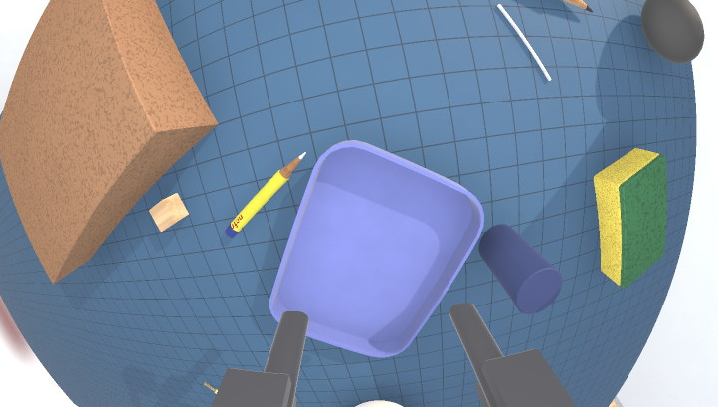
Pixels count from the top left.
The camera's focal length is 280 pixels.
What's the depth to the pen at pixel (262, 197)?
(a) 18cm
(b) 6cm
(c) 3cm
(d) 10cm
(a)
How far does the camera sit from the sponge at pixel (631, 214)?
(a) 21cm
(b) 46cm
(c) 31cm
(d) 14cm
(d)
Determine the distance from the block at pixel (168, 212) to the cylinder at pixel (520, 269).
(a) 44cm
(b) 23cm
(b)
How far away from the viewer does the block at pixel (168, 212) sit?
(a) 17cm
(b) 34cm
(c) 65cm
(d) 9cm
(a)
